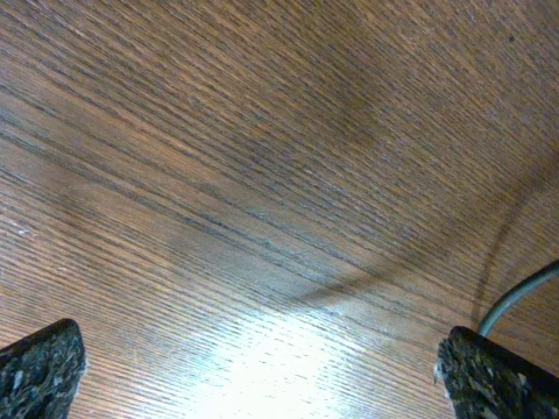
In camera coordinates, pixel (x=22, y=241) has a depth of 4.3 inches.
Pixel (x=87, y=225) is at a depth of 4.4 inches.
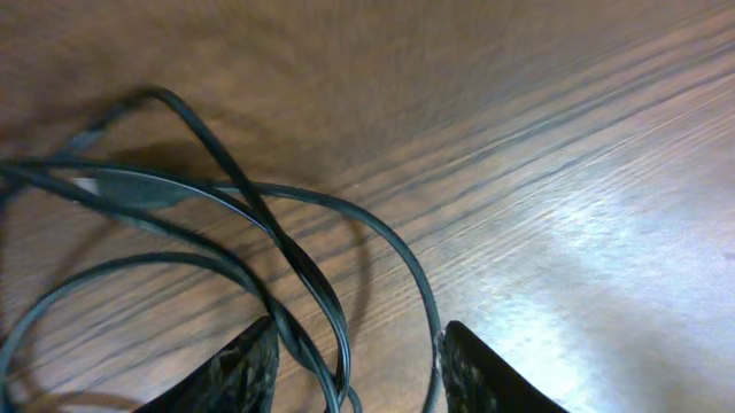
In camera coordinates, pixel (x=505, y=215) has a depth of 6.3 inches.
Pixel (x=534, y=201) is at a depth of 6.4 inches.
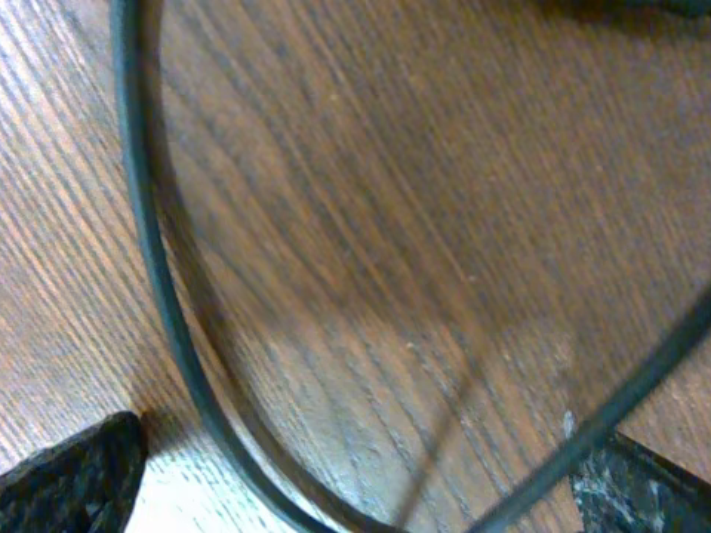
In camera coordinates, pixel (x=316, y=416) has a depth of 4.0 inches.
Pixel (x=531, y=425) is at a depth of 4.2 inches.
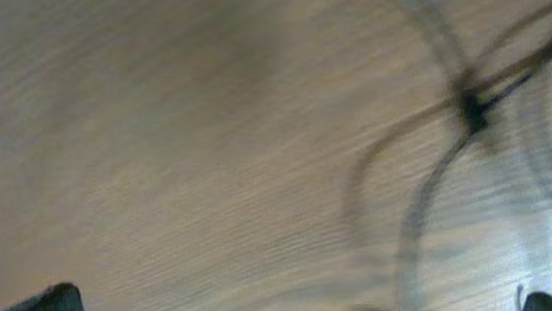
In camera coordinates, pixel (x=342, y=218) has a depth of 8.9 inches.
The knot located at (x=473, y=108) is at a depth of 8.2 inches.
